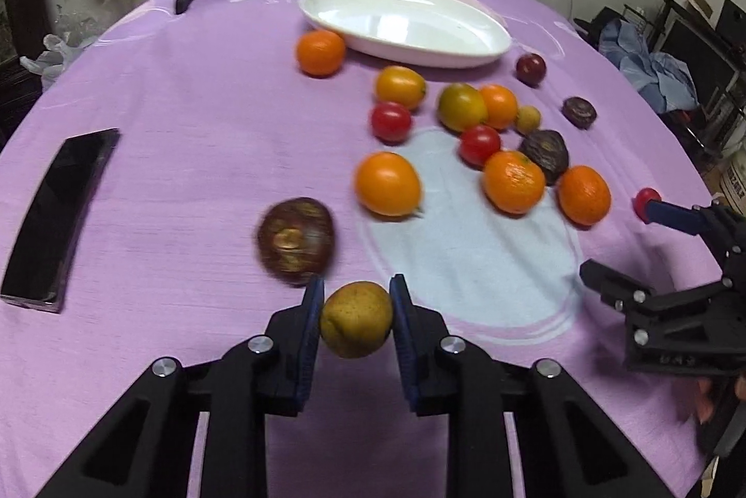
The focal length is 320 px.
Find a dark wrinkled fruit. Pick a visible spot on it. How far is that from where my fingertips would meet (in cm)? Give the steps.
Where the fingertips would meet: pixel (354, 289), depth ≈ 13.1 cm
Dark wrinkled fruit: pixel (295, 236), depth ≈ 14.9 cm
Ahead = object depth − fingertip depth = 14.9 − 13.1 = 1.8 cm
Right of the fingertips ≈ -2.8 cm
Down from the fingertips ≈ -2.1 cm
Straight-line distance = √(ahead² + right² + down²) = √(1.8² + (-2.8)² + (-2.1)²) = 3.9 cm
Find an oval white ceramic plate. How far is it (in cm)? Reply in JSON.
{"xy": [410, 26], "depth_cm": 35.7}
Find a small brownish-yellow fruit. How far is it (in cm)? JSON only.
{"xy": [355, 320], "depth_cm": 9.8}
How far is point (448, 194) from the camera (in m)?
0.200
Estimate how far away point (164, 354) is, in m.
0.125
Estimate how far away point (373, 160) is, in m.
0.173
